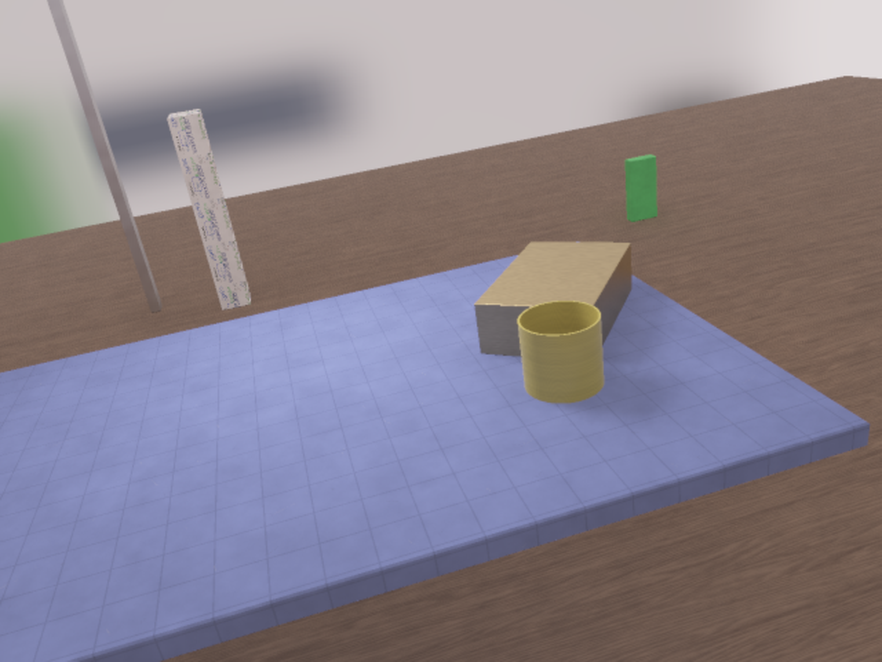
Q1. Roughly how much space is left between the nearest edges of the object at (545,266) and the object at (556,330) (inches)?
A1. 0.3in

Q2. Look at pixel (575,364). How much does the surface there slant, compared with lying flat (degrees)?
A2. 90 degrees

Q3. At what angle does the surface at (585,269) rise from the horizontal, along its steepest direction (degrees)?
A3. 0 degrees

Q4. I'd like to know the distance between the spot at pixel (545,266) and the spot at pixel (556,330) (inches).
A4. 6.5in

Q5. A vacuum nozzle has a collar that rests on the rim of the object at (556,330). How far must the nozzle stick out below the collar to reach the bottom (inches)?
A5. 3.4in

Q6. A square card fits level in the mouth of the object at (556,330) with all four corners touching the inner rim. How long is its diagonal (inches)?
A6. 3.7in

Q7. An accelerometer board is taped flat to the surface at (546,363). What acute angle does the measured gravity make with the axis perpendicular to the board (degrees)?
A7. 90 degrees

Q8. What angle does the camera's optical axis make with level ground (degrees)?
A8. 25 degrees

